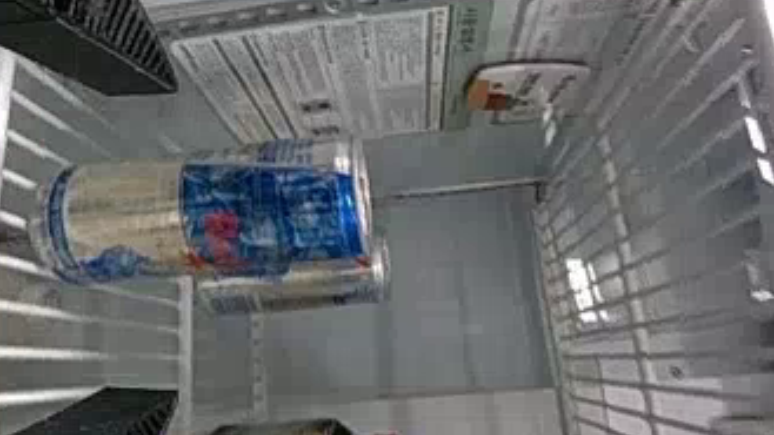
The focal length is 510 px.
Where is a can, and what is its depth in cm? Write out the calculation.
Position in the image: (318, 283)
Opposite edges: (207, 310), (388, 268)
Size in pixels = sqrt((388 - 207)^2 + (310 - 268)^2) = 186 px
Real size: about 12.8 cm
Depth = focal length * real size / size in pixels = 510 * 12.8 / 186 = 35.1 cm
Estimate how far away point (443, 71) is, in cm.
29.3
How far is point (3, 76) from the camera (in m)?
0.193
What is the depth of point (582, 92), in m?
0.318
